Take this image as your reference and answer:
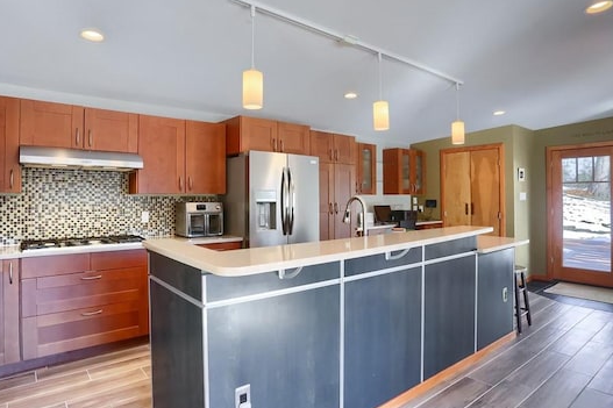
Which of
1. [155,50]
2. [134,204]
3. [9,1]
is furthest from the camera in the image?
[134,204]

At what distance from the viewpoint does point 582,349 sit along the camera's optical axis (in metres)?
3.17

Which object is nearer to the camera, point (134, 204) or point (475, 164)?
point (134, 204)

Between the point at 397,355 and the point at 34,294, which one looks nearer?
the point at 397,355

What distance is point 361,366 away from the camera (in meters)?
2.08

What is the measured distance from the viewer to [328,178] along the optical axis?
4789 mm

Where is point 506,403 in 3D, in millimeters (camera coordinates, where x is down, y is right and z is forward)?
(1261, 1262, 2336)

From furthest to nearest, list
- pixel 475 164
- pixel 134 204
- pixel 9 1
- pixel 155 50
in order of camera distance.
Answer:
pixel 475 164 > pixel 134 204 > pixel 155 50 > pixel 9 1

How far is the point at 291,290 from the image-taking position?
178cm

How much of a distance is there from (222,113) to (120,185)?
1.37 metres

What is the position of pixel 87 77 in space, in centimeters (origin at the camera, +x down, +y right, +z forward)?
(-107, -184, 306)

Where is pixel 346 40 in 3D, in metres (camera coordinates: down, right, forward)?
(-1.28, 0.31, 2.85)

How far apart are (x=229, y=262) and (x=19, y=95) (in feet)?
9.57

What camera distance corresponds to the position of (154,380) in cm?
207

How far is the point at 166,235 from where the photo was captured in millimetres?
3968

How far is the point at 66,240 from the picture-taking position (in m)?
3.31

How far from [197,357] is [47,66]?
2.66 meters

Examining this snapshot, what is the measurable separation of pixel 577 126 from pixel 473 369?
14.9ft

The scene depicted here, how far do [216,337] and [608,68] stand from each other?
15.0 feet

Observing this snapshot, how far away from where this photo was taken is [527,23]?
2.86 m

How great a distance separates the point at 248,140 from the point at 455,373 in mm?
2857

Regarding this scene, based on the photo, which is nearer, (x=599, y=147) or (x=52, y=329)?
(x=52, y=329)

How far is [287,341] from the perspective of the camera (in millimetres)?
1780
